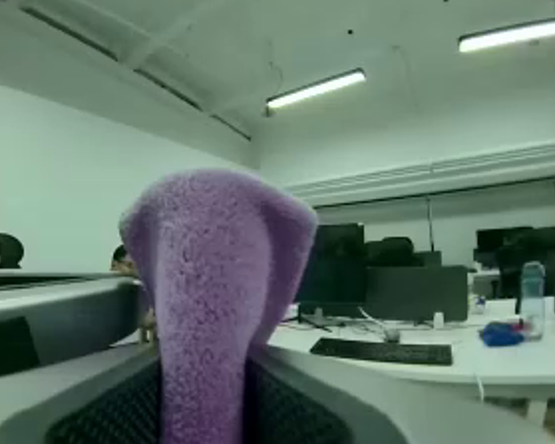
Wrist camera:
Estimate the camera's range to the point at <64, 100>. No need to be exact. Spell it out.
two hundred thirty-seven centimetres
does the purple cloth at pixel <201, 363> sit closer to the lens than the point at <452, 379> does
yes
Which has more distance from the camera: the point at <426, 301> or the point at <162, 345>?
the point at <426, 301>
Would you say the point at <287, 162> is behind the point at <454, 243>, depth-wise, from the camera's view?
yes
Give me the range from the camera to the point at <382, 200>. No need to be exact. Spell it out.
four hundred fifty-three centimetres
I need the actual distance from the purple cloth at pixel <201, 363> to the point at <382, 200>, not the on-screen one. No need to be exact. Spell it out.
four hundred seventy-three centimetres
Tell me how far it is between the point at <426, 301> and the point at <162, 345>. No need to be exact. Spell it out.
one hundred forty-six centimetres
